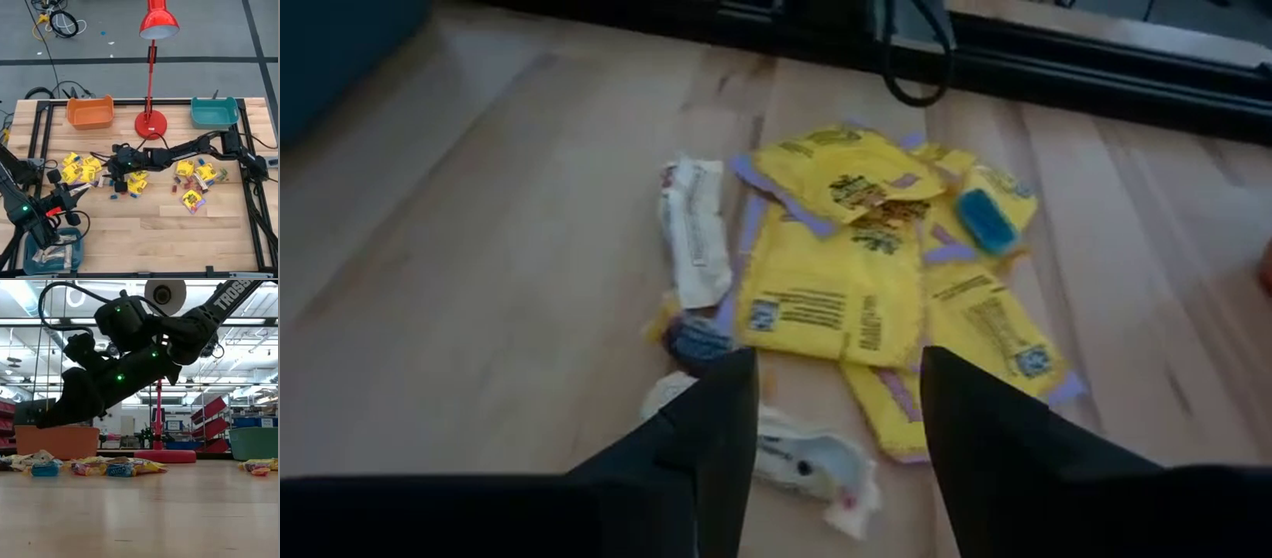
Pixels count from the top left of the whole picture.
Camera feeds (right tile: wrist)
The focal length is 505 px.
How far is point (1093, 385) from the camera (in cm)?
19.3
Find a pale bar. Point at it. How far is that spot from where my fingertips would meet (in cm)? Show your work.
Where the fingertips would meet: at (829, 367), depth ≈ 10.9 cm
Pale bar: at (693, 232), depth ≈ 19.4 cm
Forward = object depth − fingertip depth = 19.4 − 10.9 = 8.5 cm
Right of the fingertips ≈ -4.4 cm
Down from the fingertips ≈ -3.7 cm
Straight-line distance = √(forward² + right² + down²) = √(8.5² + (-4.4)² + (-3.7)²) = 10.3 cm
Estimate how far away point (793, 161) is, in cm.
23.6
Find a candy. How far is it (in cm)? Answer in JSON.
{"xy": [839, 287], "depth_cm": 19.1}
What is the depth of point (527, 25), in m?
0.308
